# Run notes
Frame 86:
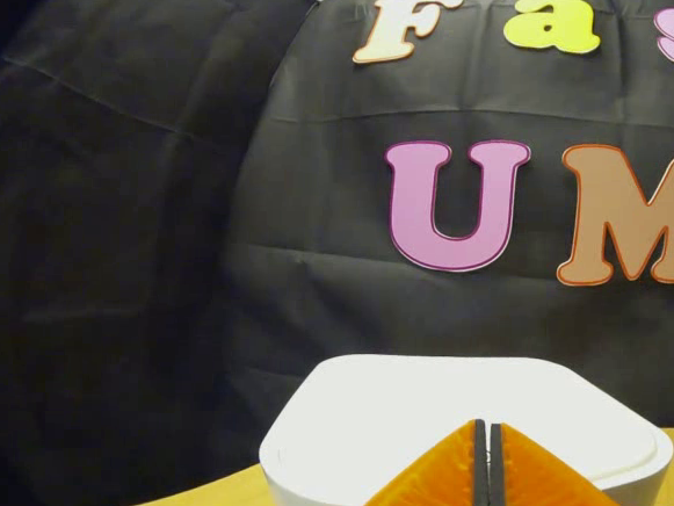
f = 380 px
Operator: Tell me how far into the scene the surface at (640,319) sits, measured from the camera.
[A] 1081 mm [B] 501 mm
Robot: B
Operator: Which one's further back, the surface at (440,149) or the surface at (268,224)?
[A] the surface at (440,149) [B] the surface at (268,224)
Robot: B
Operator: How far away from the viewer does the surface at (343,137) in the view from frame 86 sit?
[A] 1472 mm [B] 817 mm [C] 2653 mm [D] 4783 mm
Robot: B
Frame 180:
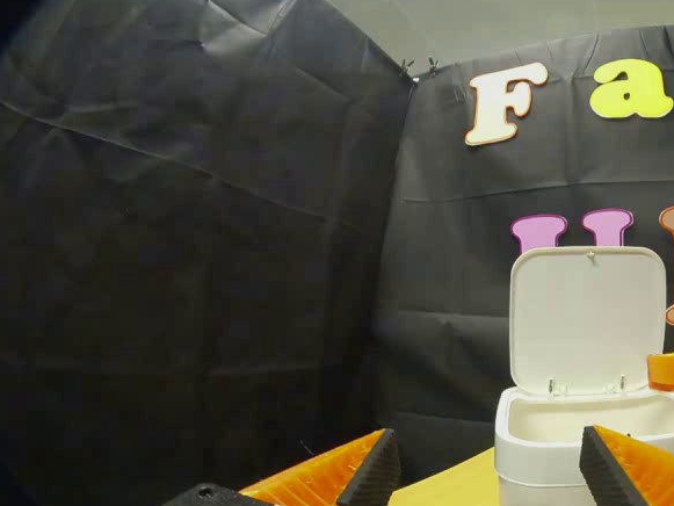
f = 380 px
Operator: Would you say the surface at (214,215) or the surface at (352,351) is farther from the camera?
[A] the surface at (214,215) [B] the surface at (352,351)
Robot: B
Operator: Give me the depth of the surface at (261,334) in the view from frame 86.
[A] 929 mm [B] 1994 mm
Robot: A
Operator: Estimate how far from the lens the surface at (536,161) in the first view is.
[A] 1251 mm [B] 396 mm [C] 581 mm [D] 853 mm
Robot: C
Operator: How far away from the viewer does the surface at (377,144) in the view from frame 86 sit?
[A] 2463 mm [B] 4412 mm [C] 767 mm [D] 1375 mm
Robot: C
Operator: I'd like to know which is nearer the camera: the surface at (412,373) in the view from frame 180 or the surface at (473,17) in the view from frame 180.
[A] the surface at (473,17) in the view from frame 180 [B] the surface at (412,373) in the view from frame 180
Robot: B
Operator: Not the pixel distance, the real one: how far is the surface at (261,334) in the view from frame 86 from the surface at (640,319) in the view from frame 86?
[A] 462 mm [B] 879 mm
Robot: B
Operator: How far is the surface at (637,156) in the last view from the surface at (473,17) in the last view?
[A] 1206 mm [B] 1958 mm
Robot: B
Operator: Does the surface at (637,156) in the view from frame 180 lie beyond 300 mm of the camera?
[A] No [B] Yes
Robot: B
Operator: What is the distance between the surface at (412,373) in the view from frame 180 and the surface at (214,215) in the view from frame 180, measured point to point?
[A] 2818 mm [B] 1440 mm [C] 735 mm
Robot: C
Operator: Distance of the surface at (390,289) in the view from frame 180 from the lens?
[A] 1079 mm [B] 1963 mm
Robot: A
